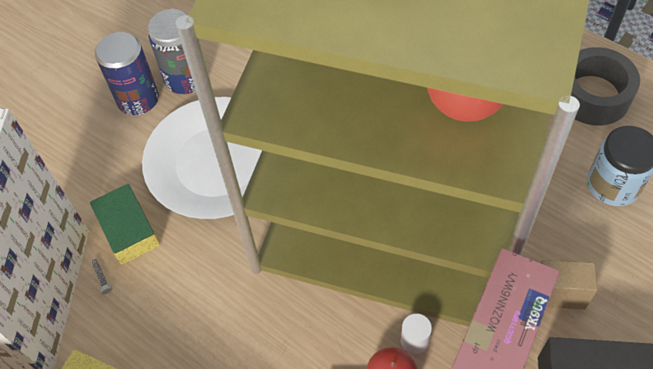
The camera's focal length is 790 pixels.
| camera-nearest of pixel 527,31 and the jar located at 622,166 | pixel 527,31 |
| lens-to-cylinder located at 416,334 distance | 0.954 m |
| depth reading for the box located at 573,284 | 0.961 m |
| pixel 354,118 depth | 0.778 m |
